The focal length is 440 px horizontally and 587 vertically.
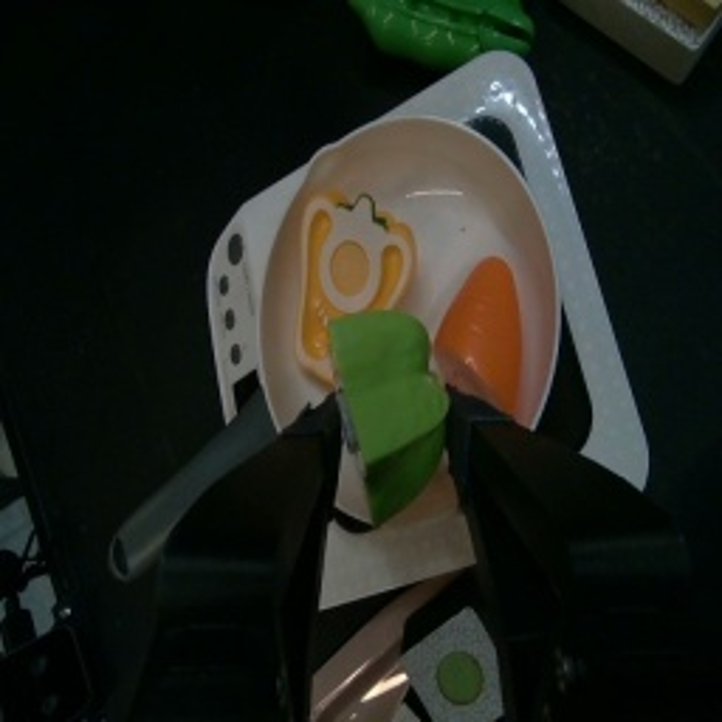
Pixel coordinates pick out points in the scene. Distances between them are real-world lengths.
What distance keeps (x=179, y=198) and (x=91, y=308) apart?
79 mm

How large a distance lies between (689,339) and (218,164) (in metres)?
0.247

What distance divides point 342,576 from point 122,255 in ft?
0.659

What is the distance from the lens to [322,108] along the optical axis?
0.240 meters

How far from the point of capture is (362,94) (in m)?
0.234

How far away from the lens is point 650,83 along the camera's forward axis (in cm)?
20.1

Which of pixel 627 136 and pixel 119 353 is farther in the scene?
pixel 119 353

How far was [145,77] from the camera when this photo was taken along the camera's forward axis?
11.11 inches

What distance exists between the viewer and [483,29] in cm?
20.6

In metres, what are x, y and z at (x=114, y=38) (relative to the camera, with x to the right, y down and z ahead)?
(-0.168, -0.162, 0.296)

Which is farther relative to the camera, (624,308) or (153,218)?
(153,218)

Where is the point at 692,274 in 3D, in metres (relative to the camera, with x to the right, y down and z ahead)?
(0.141, -0.027, 0.188)

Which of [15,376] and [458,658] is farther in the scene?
[15,376]

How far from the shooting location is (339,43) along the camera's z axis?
241mm

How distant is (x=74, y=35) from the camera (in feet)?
1.012

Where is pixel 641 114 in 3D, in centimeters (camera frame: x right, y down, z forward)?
(12.7, -8.4, 20.0)

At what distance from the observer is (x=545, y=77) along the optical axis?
0.214m

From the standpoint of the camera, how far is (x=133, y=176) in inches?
10.92

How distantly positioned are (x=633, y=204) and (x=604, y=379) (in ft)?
0.208

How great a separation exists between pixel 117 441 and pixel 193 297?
7.9cm

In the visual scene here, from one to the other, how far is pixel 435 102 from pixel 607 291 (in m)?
0.102
